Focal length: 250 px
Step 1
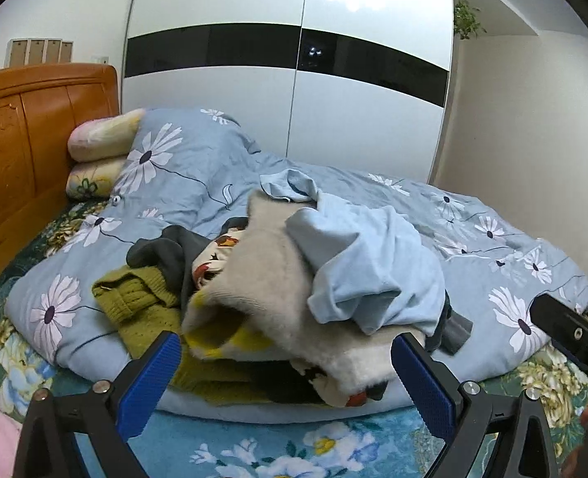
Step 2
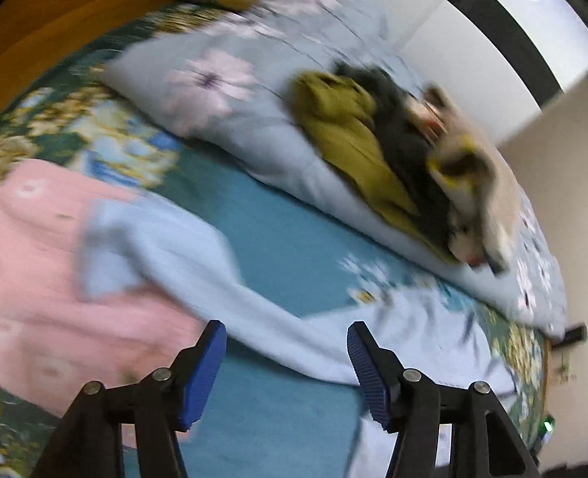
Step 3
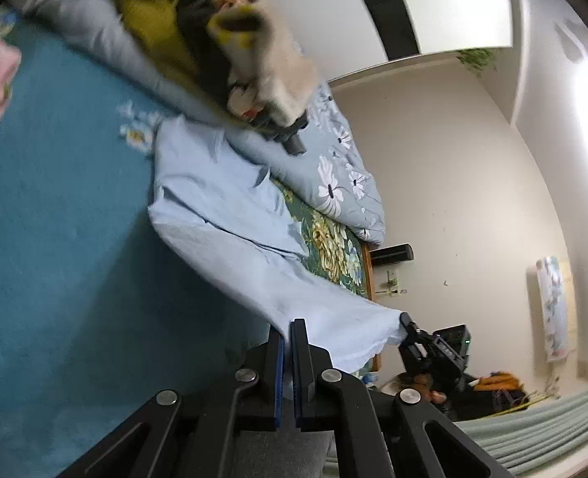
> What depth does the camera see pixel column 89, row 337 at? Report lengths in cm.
18.9 centimeters.
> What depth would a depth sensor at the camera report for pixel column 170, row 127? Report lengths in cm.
33.2 centimeters.
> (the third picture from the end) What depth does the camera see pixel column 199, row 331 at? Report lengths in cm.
20.4 centimeters.
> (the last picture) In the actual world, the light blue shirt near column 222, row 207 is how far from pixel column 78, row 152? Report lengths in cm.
25.7 centimeters.
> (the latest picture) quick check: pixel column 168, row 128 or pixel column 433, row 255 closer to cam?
Pixel column 168, row 128.
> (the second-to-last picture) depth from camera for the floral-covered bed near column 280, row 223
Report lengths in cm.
32.8 centimeters.
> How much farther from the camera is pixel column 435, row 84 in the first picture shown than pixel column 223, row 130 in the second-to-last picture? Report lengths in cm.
100.3 centimeters.
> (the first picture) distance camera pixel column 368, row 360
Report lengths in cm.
19.3 centimeters.
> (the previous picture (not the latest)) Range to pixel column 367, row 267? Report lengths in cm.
36.3 centimeters.
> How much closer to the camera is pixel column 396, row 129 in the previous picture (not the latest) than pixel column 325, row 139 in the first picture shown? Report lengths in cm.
113.7 centimeters.
